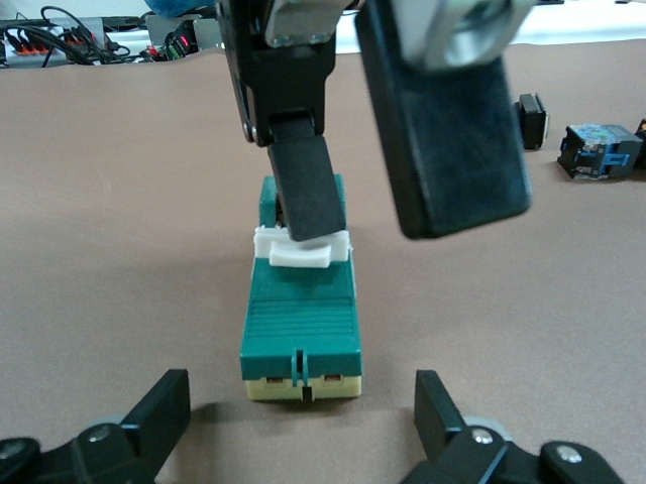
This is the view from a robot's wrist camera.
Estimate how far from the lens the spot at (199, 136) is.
0.376 m
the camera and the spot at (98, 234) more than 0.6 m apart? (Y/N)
N
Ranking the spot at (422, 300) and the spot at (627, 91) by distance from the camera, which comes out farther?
the spot at (627, 91)
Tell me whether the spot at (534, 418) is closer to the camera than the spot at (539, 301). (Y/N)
Y
